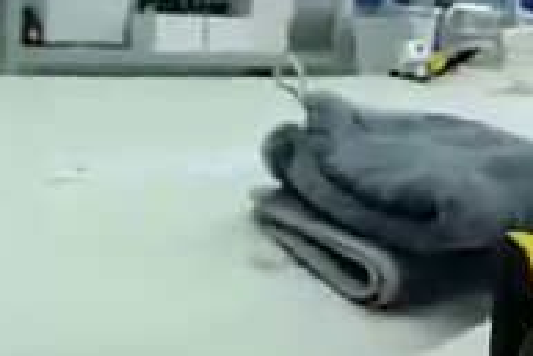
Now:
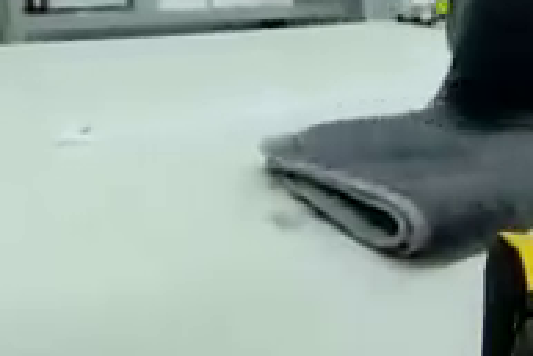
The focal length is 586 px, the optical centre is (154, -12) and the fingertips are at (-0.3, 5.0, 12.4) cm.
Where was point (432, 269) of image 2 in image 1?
[406, 319]
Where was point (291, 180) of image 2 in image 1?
[275, 228]
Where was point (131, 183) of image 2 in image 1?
[121, 222]
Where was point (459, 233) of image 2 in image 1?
[436, 282]
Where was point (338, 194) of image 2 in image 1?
[318, 244]
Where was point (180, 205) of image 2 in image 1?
[169, 246]
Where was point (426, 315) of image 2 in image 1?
out of view
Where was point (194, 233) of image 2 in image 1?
[181, 274]
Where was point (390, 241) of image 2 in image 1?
[365, 292]
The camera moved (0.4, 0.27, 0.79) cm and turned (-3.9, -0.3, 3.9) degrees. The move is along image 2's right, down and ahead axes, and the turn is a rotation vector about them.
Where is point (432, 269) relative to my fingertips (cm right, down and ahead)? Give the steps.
Same point in image 1: (406, 319)
Lens distortion: too large to triangulate
Depth by eye ≈ 21.4 cm
Right of the camera ≈ 12.2 cm
Down from the camera ≈ 12.3 cm
From the fingertips = (right, down, depth) - fingertips = (12.2, 12.3, 21.4) - (-0.3, 5.0, 12.4) = (12.5, 7.3, 9.0) cm
Would the fingertips close on that exact spot? no
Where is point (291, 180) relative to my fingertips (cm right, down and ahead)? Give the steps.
Same point in image 1: (275, 228)
Lens distortion: too large to triangulate
Depth by eye ≈ 32.7 cm
Right of the camera ≈ 8.1 cm
Down from the camera ≈ 11.4 cm
From the fingertips = (right, down, depth) - fingertips = (8.1, 11.4, 32.7) - (-0.3, 5.0, 12.4) = (8.4, 6.4, 20.3) cm
Would the fingertips close on that exact spot? no
